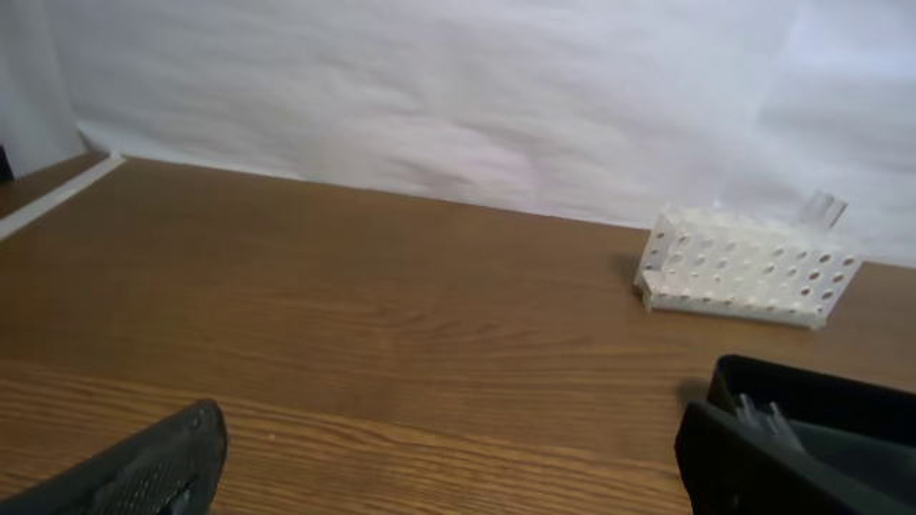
Seen from the camera, which is farther off, the rack or the tray?
(a) the rack
(b) the tray
a
The rack: how wide?
(a) 0.03 m
(b) 0.05 m
(c) 0.19 m
(d) 0.10 m
d
